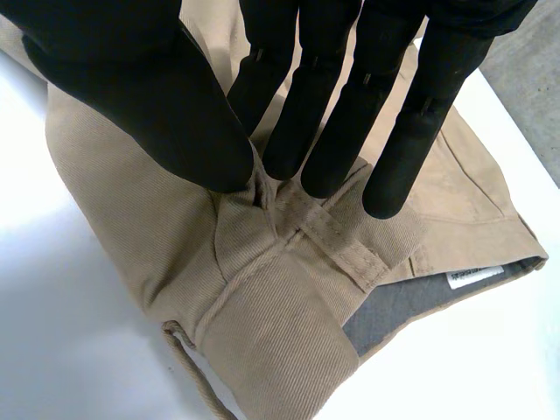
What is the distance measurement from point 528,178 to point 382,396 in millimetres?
483

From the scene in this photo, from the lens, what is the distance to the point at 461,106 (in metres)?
0.486

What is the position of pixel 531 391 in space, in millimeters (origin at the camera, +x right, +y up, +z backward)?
(204, -148, -274)

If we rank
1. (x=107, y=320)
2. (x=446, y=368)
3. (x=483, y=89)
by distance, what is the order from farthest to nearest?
(x=483, y=89) → (x=446, y=368) → (x=107, y=320)

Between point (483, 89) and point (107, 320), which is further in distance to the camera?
point (483, 89)

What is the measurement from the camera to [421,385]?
0.703 ft

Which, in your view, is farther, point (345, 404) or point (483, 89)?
point (483, 89)

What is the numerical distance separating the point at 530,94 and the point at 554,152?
0.110m

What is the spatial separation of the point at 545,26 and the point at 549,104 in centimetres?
12.9

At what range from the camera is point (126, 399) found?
0.139 meters

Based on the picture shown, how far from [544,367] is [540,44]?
0.551 m

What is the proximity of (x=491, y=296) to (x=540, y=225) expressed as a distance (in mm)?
228

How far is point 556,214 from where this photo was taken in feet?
1.716

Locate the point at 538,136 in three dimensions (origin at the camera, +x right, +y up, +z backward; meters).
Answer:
(0.467, 0.125, -0.609)

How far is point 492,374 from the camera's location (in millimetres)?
257

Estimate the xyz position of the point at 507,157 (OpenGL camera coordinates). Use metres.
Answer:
(0.343, 0.075, -0.508)

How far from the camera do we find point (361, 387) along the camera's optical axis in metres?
0.191

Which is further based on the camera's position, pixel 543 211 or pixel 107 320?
pixel 543 211

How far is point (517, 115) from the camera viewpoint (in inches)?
24.65

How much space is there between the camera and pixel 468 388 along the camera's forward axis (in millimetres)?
236

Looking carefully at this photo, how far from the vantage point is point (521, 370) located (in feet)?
0.919

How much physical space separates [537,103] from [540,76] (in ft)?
0.149

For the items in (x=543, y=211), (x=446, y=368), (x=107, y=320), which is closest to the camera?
(x=107, y=320)
